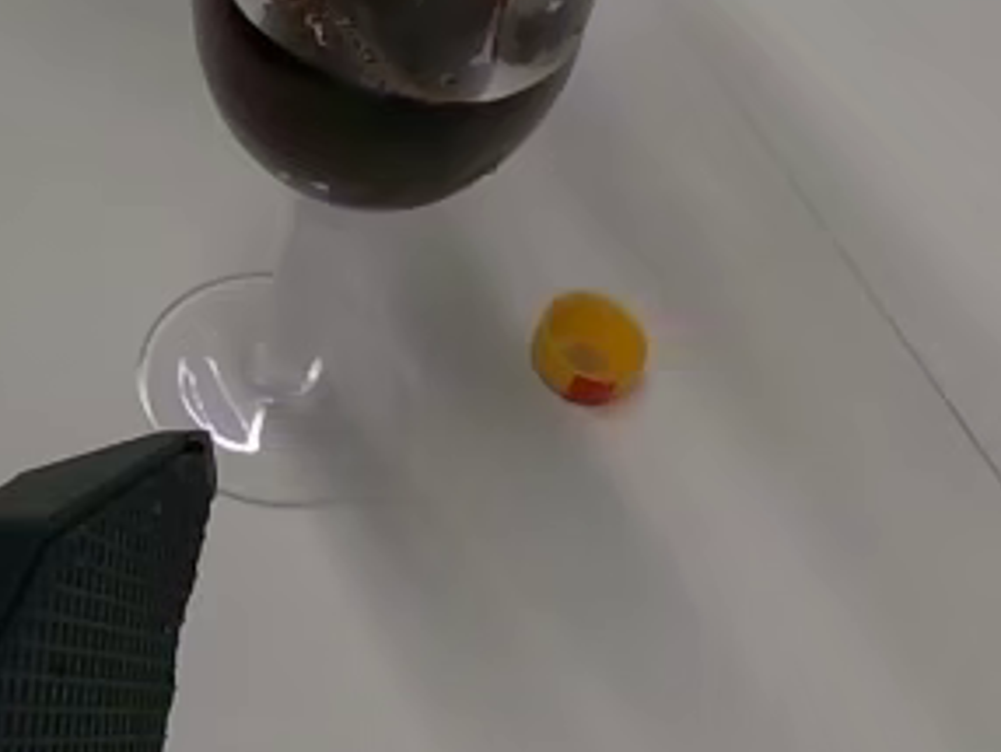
1. For my lab report, what is the width of the small yellow cap?
(A) 14.6 cm
(B) 31.6 cm
(C) 6.7 cm
(D) 3.1 cm
D
2. What's the z-distance of the small yellow cap from the camera?
(A) 76.5 cm
(B) 36.5 cm
B
